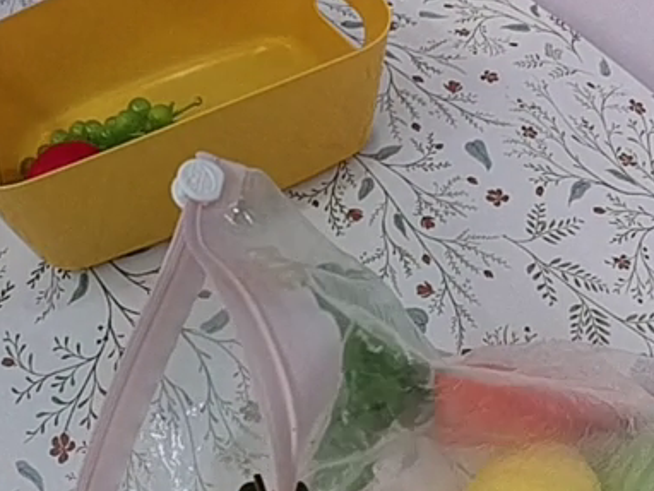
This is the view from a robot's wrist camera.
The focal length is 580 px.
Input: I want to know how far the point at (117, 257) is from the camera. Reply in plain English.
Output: I'd estimate 392 millimetres.
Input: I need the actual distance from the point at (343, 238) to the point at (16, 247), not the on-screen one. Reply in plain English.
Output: Close to 252 millimetres.
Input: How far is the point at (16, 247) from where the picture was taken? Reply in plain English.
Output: Its depth is about 409 millimetres.
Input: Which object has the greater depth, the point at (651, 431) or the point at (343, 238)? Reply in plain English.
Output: Farther: the point at (343, 238)
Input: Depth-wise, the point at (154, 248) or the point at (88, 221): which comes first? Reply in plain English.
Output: It looks like the point at (88, 221) is nearer.
